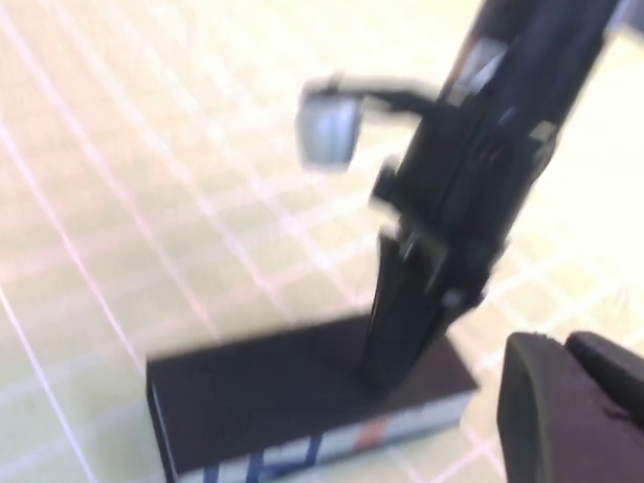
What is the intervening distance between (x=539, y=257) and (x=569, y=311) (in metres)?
0.050

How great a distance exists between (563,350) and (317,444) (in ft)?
0.747

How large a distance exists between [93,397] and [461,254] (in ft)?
0.718

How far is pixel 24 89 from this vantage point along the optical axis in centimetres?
53.7

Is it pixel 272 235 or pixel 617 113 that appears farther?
pixel 617 113

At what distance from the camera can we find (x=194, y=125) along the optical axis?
0.529 metres

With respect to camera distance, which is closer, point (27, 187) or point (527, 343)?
point (527, 343)

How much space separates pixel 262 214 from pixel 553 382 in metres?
0.385

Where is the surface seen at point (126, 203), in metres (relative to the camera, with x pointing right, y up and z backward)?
(-0.142, 0.028, -0.461)

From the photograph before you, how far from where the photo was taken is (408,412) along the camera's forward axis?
0.331 meters

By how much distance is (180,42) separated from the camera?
2.034 ft

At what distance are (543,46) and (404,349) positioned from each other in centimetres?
15.0

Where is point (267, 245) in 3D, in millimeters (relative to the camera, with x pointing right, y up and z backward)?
(-38, -3, -444)

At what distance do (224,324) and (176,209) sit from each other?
11.2 centimetres

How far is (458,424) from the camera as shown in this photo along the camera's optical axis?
35.0cm

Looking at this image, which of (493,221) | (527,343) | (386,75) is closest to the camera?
(527,343)

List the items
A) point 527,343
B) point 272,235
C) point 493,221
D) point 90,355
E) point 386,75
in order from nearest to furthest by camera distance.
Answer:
point 527,343 < point 493,221 < point 90,355 < point 272,235 < point 386,75

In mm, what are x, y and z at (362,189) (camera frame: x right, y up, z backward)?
(32, 41, -500)

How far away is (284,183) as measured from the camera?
0.493m

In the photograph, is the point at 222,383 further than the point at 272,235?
No

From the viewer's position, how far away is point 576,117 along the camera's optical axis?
0.620m

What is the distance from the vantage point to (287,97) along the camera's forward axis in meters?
0.580

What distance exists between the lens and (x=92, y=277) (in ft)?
1.345
